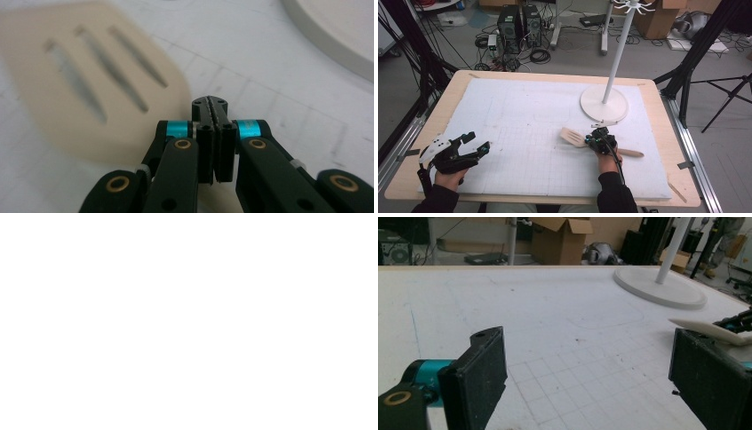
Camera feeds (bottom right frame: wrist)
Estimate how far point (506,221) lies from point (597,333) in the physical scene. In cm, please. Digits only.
211.9
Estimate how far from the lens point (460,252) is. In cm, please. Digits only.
239.1
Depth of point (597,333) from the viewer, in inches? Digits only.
12.8
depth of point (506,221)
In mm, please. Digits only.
2152
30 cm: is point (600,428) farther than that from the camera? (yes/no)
no
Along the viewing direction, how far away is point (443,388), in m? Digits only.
0.067
